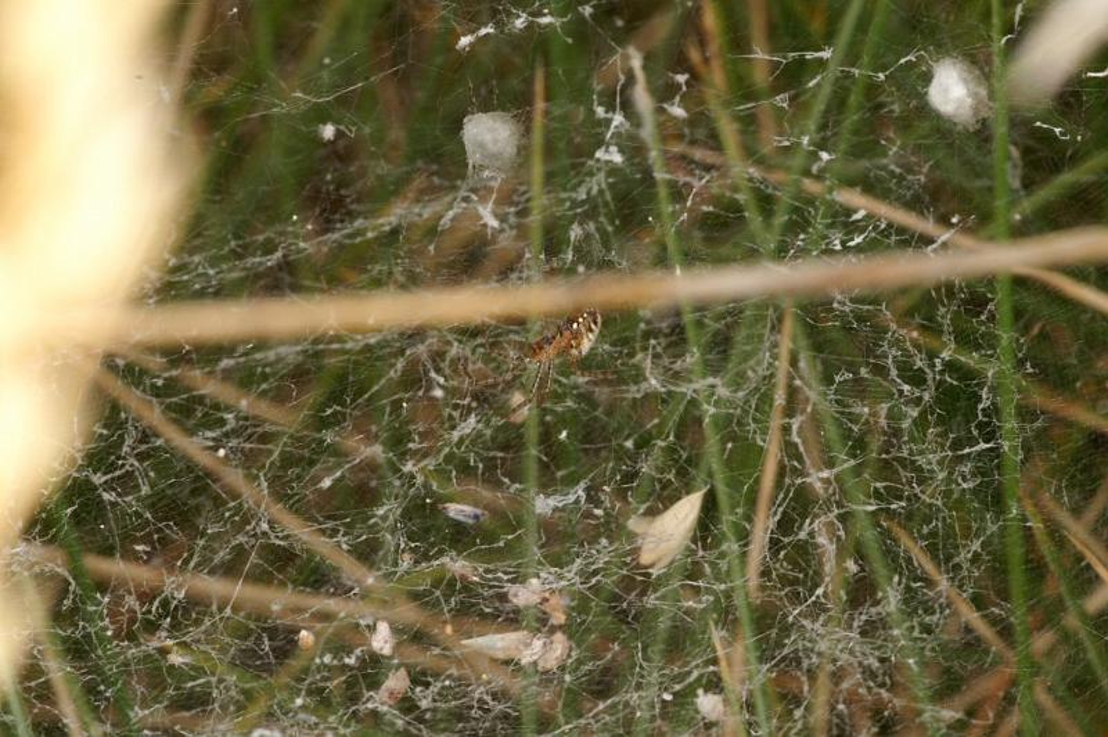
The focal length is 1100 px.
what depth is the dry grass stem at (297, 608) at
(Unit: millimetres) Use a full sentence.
The depth of the dry grass stem at (297, 608) is 93 mm.
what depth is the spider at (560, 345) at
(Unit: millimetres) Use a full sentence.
The depth of the spider at (560, 345) is 91 mm.
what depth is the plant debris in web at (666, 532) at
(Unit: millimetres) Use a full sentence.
The depth of the plant debris in web at (666, 532) is 93 mm.
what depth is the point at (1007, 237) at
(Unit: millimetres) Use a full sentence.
The depth of the point at (1007, 237) is 92 mm.
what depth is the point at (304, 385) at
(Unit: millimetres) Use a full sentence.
The depth of the point at (304, 385) is 92 mm.
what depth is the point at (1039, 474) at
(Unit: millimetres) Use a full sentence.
The depth of the point at (1039, 474) is 94 mm.
